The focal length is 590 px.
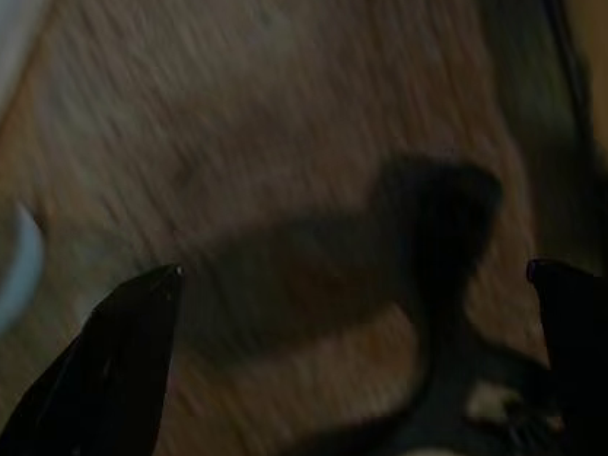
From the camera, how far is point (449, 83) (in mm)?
151

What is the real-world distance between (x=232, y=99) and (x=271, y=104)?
0.035 ft

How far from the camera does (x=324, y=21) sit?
0.150m

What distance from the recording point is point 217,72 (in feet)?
0.504

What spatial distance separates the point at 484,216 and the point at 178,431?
0.344 feet

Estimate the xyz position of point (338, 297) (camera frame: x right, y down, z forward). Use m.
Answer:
(0.010, 0.019, 0.162)

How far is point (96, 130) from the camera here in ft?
0.517

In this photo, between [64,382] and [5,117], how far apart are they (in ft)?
0.349

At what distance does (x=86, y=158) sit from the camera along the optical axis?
0.521 ft

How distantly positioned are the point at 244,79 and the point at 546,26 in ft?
0.259

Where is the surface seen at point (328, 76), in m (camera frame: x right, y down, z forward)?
(0.007, -0.040, 0.152)

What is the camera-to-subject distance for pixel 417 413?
0.166 meters

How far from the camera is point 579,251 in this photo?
155mm

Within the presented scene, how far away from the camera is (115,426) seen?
0.259ft

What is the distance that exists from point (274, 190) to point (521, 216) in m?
0.066

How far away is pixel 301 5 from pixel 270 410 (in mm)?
111

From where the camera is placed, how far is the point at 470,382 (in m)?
0.164

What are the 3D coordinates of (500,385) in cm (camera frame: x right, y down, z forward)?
(5.5, 4.4, 16.4)
